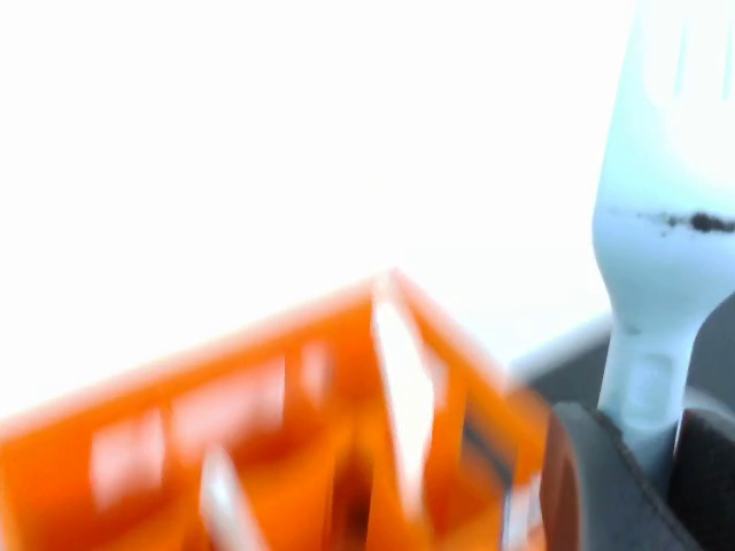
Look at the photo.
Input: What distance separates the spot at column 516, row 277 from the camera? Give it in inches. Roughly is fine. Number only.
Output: 24
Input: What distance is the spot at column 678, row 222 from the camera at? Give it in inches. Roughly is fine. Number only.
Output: 4
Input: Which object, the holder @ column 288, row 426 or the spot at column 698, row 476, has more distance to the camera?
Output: holder @ column 288, row 426
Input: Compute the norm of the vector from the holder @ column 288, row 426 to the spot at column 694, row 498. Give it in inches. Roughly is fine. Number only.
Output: 13
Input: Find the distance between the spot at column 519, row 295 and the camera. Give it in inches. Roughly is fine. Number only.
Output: 24
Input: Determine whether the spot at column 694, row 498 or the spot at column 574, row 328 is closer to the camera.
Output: spot at column 694, row 498
